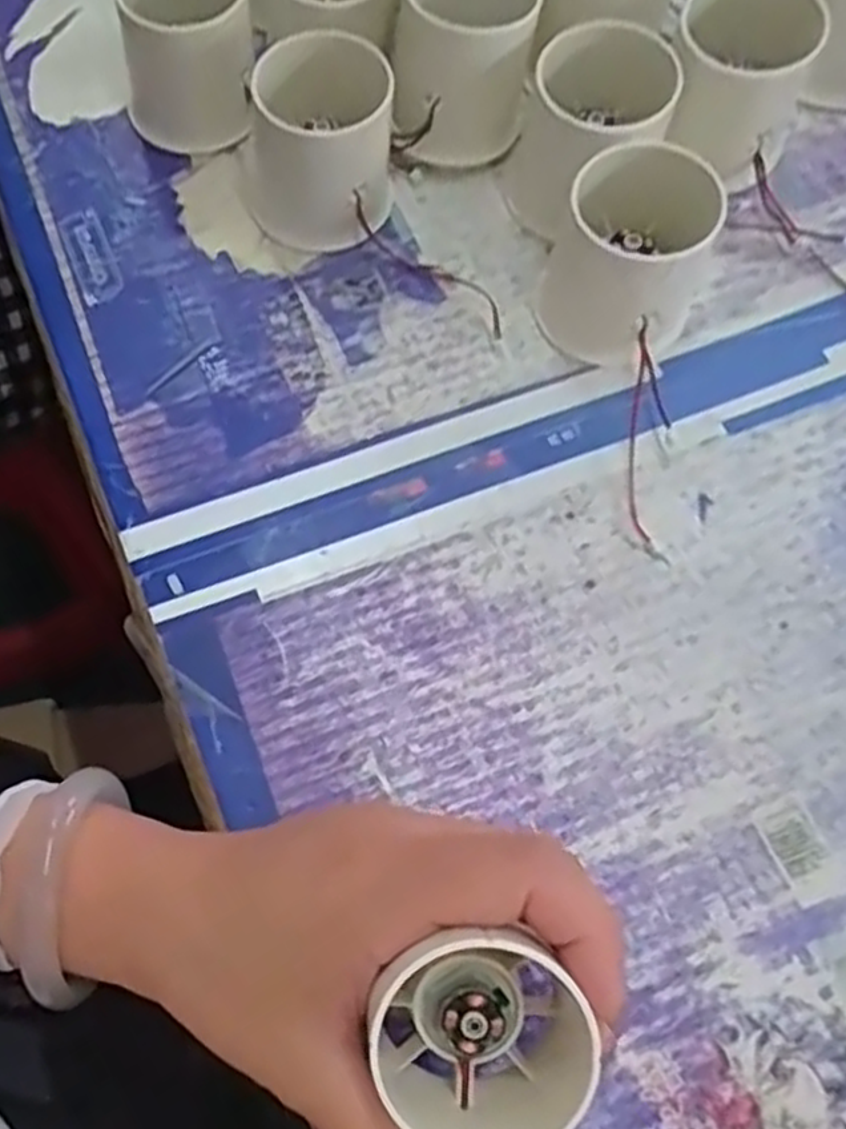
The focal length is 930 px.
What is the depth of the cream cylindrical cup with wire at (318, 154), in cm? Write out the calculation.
Edge pixels: (317, 30), (317, 252)
Physical span ≈ 8.4 cm
Apparent span = 252 - 30 = 222 px
Depth = focal length · physical span / apparent span = 930 · 8.4 / 222 = 35.2 cm
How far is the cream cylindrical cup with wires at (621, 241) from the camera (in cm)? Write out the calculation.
Edge pixels: (668, 142), (593, 365)
Physical span ≈ 8.4 cm
Apparent span = √((668 - 593)² + (365 - 142)²) = 235 px
Depth = focal length · physical span / apparent span = 930 · 8.4 / 235 = 33.2 cm
